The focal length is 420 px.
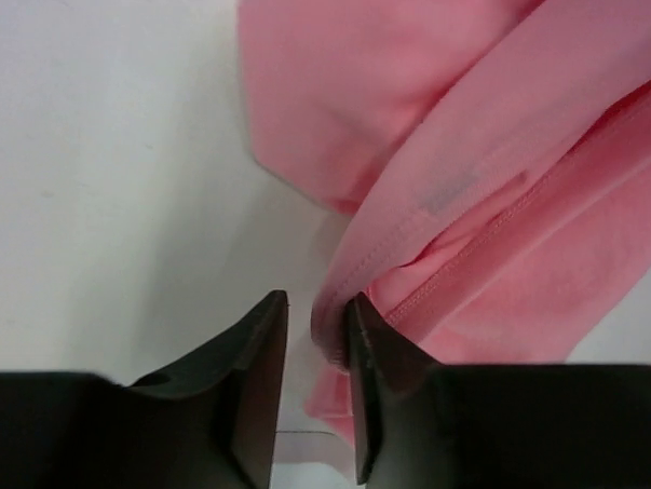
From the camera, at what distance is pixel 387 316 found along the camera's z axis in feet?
0.517

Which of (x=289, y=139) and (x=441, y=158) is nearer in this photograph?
(x=441, y=158)

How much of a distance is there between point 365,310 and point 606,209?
10.3 cm

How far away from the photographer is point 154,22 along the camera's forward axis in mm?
141

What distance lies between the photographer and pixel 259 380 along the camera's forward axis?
0.102 m

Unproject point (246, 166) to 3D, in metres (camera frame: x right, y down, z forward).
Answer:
(-0.030, -0.030, 0.163)

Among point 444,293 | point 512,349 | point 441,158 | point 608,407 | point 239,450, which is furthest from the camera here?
point 512,349

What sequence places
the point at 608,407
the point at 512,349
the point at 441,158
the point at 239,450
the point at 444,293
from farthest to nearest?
1. the point at 512,349
2. the point at 444,293
3. the point at 441,158
4. the point at 239,450
5. the point at 608,407

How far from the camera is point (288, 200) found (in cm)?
17.0

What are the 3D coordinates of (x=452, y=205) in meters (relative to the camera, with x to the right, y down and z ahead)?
(0.040, -0.012, 0.134)

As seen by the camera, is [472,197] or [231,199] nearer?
[472,197]

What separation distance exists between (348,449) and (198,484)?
0.552 feet

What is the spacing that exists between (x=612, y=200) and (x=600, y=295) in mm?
42

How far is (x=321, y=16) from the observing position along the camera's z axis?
0.135 m

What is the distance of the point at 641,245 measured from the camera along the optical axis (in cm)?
16.1

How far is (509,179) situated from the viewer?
139 millimetres

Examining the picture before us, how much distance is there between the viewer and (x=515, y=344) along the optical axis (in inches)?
6.89

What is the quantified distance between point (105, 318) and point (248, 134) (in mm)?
103

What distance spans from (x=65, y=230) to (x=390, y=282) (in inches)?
5.06

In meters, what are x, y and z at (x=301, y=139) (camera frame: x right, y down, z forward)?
(-0.009, -0.038, 0.154)

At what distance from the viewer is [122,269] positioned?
17.6 cm

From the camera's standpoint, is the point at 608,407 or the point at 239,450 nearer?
the point at 608,407

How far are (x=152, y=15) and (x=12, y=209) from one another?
9.1cm
